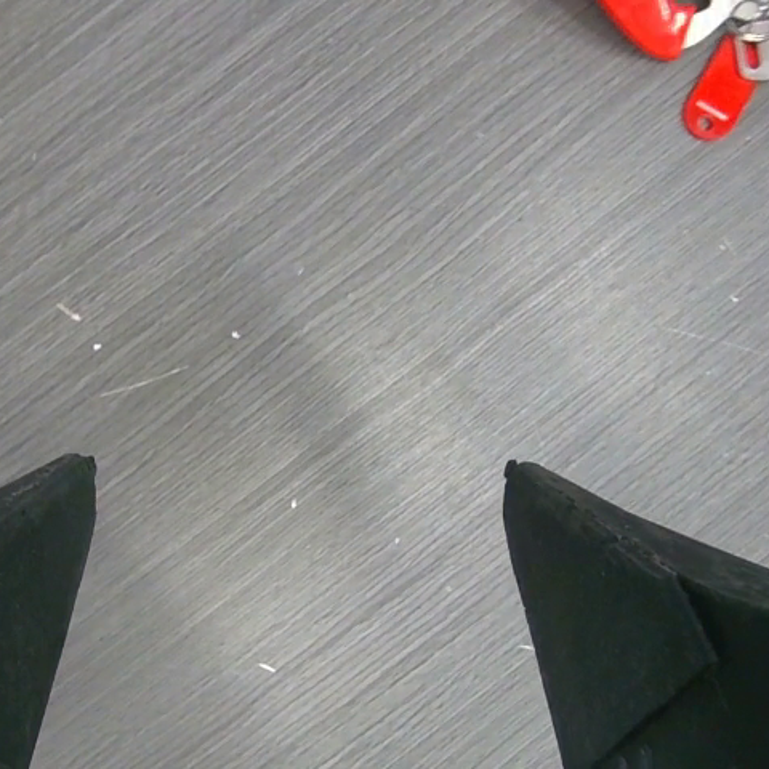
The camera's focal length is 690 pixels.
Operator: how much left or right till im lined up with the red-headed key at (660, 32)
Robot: Probably 14.3 centimeters right.
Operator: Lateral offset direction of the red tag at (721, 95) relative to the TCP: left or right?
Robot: Right!
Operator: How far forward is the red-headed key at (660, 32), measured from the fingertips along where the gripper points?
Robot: 20.3 centimeters along the approach axis.
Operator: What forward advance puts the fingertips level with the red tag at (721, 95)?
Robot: Still 19.4 centimeters.
